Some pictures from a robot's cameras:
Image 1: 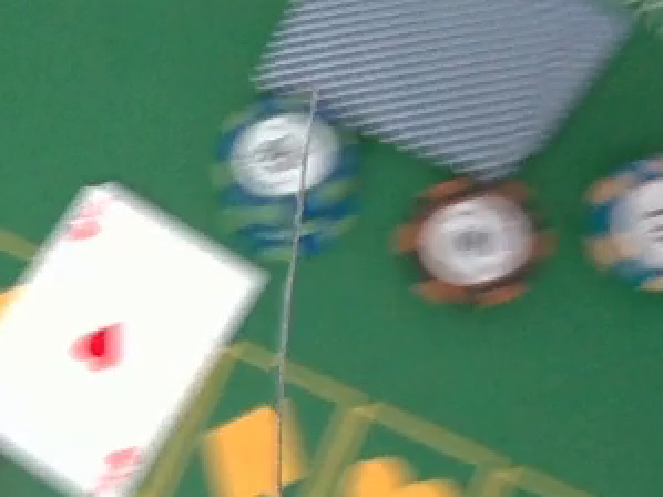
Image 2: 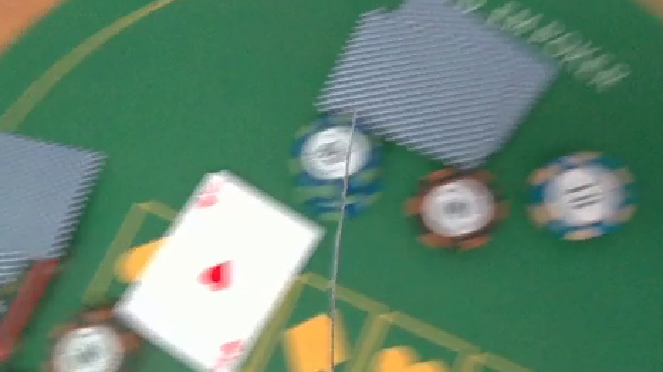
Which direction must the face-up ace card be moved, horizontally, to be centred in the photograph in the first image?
right

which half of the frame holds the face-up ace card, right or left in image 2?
left

